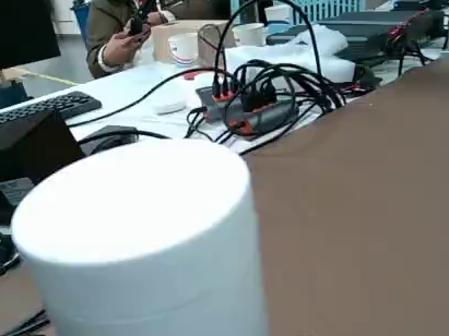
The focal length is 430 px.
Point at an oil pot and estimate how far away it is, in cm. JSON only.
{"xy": [144, 298], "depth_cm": 8.6}
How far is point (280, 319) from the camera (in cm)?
29.6
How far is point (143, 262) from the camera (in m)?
0.082
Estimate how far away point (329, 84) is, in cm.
62.1
